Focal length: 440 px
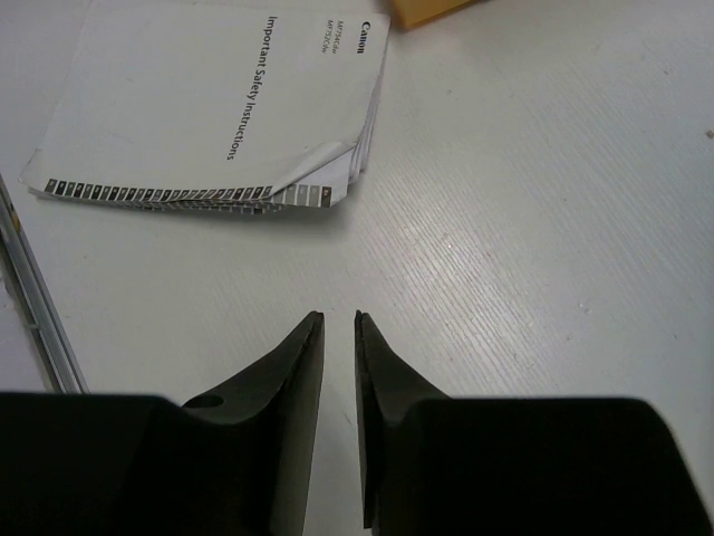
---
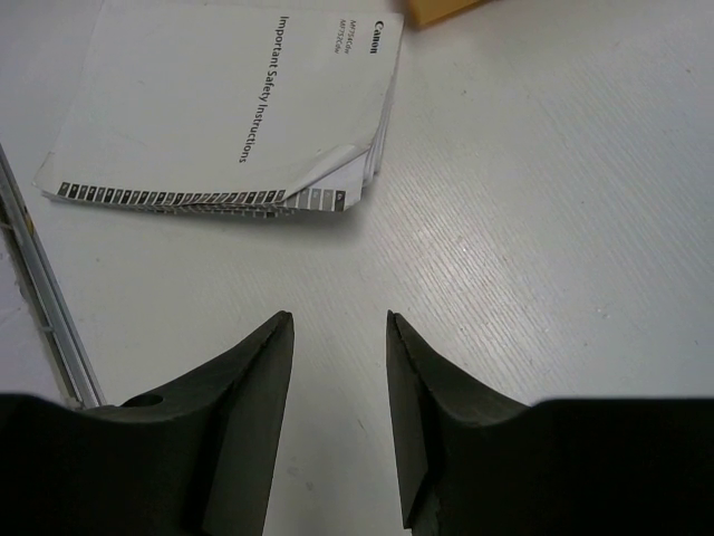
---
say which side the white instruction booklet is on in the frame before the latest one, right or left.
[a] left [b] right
a
